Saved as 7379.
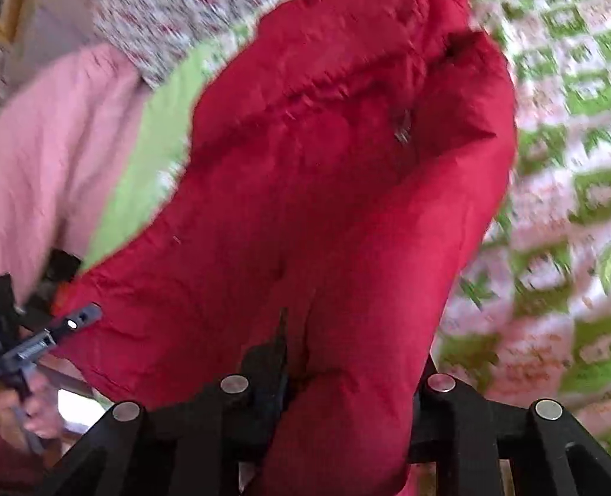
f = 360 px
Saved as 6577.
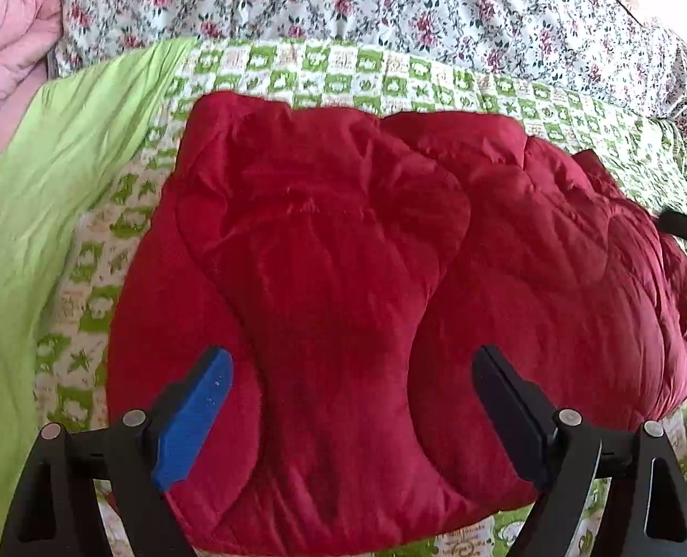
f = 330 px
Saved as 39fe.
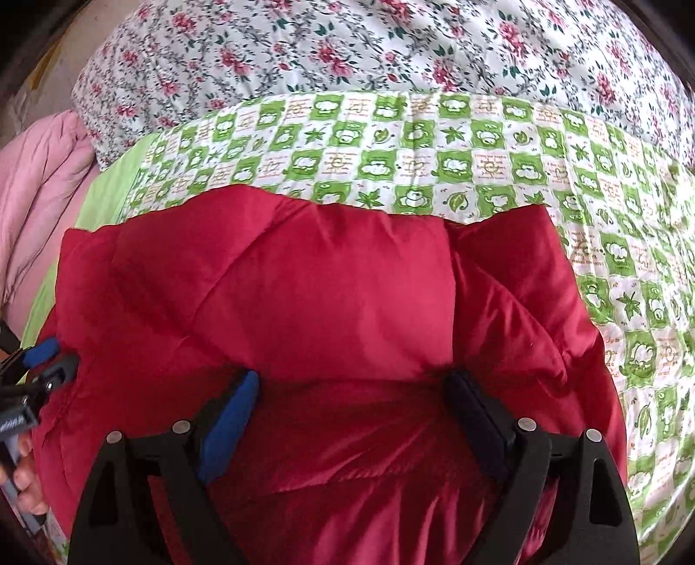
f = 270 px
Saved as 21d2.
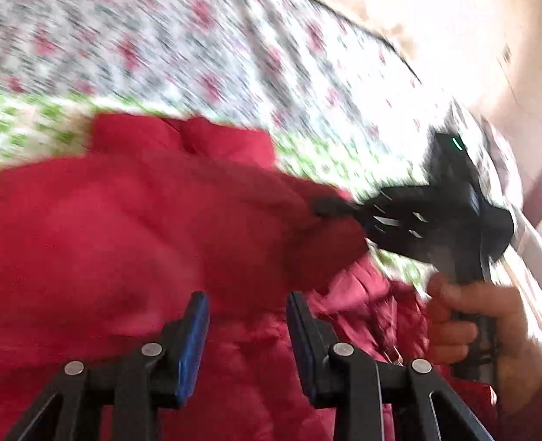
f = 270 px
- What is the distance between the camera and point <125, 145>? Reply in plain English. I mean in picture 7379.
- The distance between the lens and point <125, 145> is 898 millimeters.
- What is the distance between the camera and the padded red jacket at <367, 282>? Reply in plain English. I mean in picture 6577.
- The photo places the padded red jacket at <367, 282> at a depth of 156 millimeters.
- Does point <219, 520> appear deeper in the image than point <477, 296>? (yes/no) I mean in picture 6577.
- no
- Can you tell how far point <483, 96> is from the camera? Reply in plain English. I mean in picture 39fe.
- From the lens, point <483, 96> is about 229 millimeters away.
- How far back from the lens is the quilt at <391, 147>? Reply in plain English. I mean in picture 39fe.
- The distance between the lens and the quilt at <391, 147> is 256 millimeters.
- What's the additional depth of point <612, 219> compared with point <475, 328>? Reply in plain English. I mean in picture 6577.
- The depth gap between point <475, 328> and the farther point <612, 219> is 56 millimeters.
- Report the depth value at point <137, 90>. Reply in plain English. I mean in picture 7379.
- Looking through the camera, point <137, 90> is about 913 millimeters away.
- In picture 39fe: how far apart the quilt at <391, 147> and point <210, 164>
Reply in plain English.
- The real-world distance between the quilt at <391, 147> and point <210, 164> is approximately 250 millimeters.
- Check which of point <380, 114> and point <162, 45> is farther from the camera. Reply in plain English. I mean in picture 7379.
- For point <380, 114> versus point <162, 45>, the deeper object is point <162, 45>.
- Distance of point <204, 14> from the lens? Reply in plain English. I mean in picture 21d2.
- In camera coordinates, point <204, 14> has a depth of 298 millimeters.
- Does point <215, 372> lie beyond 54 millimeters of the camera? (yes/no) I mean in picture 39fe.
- yes
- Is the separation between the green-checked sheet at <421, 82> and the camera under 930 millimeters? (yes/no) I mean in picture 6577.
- yes
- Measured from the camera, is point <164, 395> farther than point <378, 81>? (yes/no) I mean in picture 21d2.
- no
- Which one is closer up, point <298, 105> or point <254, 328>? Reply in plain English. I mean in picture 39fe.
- In the comparison between point <298, 105> and point <254, 328>, the closer to the camera is point <254, 328>.
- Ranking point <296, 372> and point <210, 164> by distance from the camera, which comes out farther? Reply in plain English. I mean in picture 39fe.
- Of point <296, 372> and point <210, 164>, the more distant from the viewpoint is point <210, 164>.
